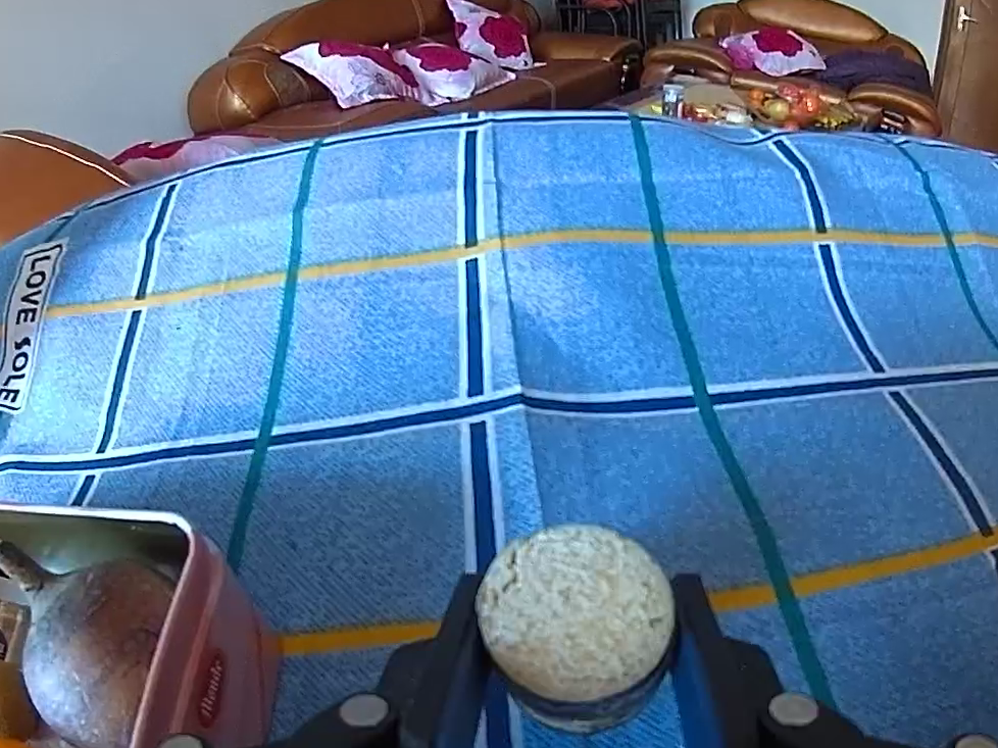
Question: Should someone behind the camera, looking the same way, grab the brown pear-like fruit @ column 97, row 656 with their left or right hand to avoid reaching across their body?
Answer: left

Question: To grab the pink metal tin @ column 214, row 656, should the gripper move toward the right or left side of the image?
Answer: left

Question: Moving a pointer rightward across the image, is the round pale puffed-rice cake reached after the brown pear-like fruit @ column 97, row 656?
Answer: yes

